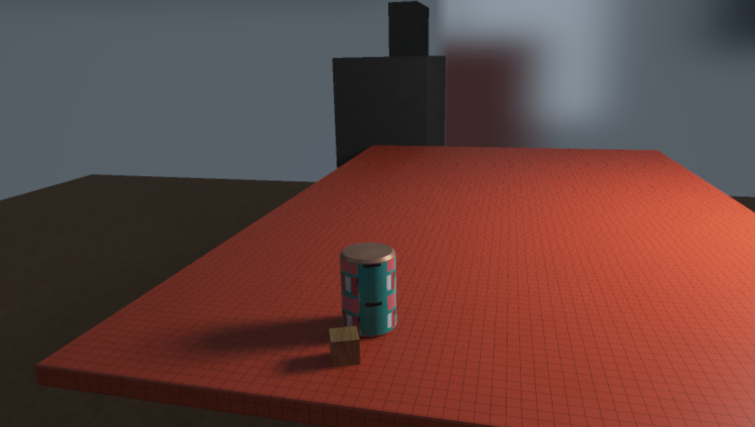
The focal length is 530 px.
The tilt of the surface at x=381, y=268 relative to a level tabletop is 90 degrees.
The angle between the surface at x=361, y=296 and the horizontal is 90 degrees.
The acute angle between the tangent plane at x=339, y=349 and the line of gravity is 0 degrees.
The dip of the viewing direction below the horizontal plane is 16 degrees.
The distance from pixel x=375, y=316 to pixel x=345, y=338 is 67 mm.
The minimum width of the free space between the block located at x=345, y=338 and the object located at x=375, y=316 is 28 mm.
